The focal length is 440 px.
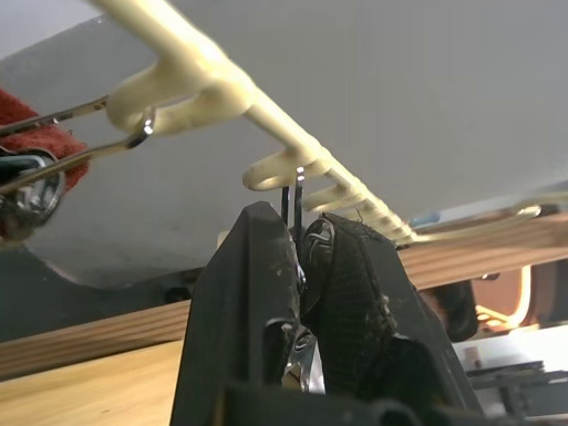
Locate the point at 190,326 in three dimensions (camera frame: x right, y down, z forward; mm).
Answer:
(-15, 18, 69)

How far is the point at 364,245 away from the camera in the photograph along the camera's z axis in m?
0.078

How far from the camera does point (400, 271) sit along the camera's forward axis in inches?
2.92

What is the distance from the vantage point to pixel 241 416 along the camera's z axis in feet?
0.156

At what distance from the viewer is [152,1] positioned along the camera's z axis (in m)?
0.065

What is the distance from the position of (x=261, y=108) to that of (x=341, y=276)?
0.036 metres

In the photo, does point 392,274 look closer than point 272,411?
No

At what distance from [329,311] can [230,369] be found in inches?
0.95

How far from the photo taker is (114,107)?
0.277 ft

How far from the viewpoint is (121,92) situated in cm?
8.2

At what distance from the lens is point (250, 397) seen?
1.96 inches

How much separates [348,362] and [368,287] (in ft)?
0.041

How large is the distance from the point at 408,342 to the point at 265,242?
0.091 feet

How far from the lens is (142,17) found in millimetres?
65

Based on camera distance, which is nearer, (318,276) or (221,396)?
(221,396)

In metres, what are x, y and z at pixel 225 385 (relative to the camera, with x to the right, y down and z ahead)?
(-0.007, 0.021, 0.053)

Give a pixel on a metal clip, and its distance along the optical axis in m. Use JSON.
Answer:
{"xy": [299, 201], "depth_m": 0.108}
